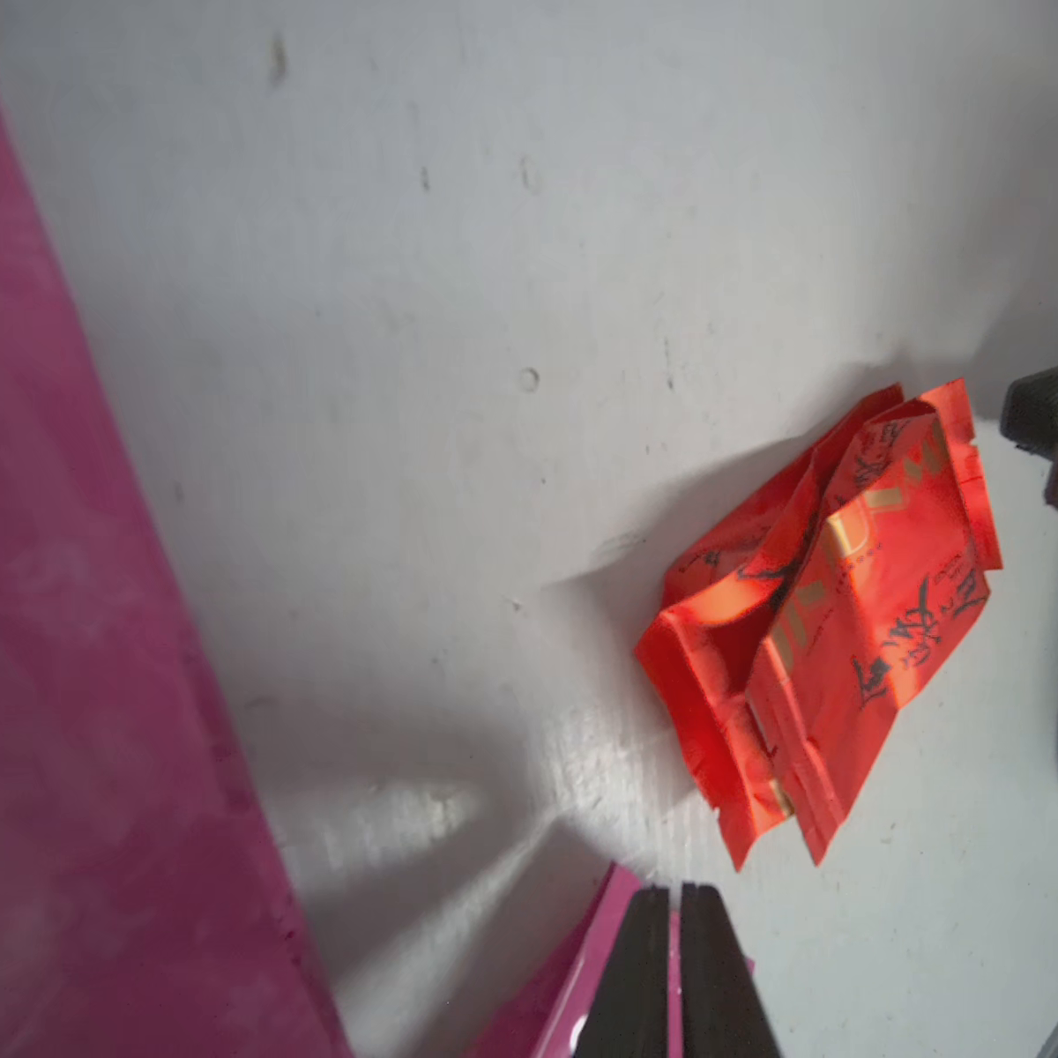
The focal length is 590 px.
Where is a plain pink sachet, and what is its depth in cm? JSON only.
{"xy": [18, 875], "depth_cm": 6.7}
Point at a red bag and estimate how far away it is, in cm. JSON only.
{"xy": [823, 600], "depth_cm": 12.4}
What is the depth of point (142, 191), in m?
0.07
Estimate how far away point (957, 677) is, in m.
0.20
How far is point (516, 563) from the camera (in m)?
0.10
